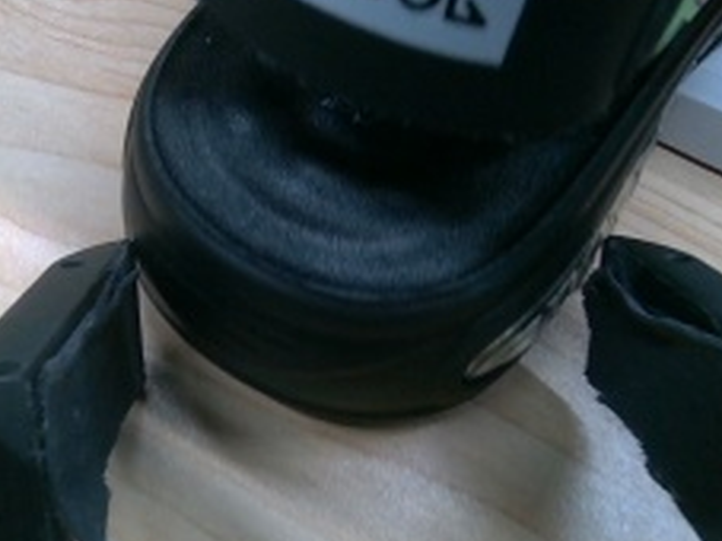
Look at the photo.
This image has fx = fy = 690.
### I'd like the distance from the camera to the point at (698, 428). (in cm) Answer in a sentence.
The distance from the camera to the point at (698, 428) is 7.5 centimeters.

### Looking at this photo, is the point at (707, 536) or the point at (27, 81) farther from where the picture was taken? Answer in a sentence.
For the point at (707, 536) versus the point at (27, 81), the deeper object is the point at (27, 81).

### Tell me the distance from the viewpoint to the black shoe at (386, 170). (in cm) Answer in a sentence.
In this image, the depth of the black shoe at (386, 170) is roughly 7.4 centimeters.

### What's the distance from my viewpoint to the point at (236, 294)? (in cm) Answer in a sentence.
The camera sees the point at (236, 294) at a depth of 7.4 centimeters.

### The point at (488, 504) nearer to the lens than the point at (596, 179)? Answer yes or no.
No.

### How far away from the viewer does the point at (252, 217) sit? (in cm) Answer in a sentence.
From the lens, the point at (252, 217) is about 7.3 centimeters away.

